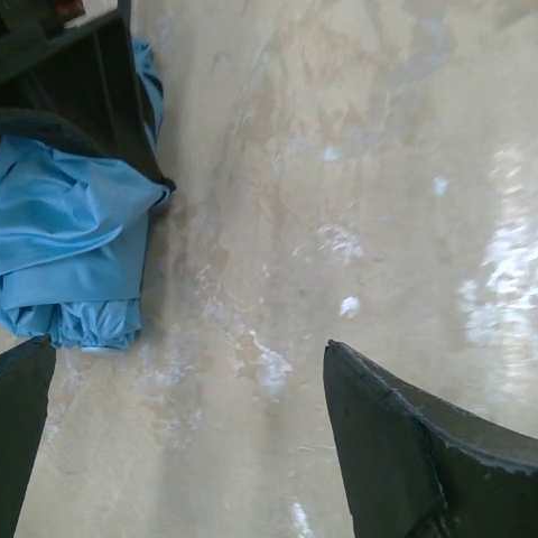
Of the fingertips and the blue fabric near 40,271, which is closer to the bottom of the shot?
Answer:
the fingertips
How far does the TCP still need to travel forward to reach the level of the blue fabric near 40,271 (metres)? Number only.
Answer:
0.047
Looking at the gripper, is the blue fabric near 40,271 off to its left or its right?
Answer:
left
